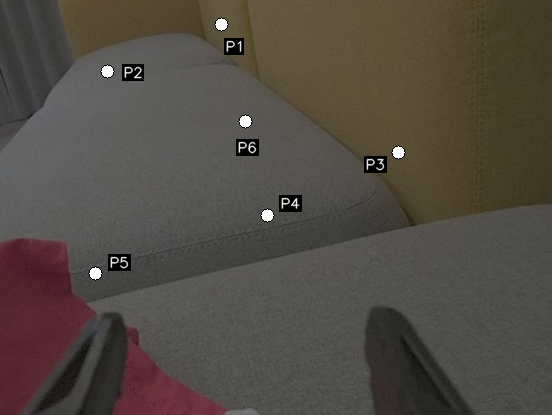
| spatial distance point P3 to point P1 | 55.1 in. |
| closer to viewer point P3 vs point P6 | Point P3. |
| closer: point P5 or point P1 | Point P5. |
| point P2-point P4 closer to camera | Point P4. |
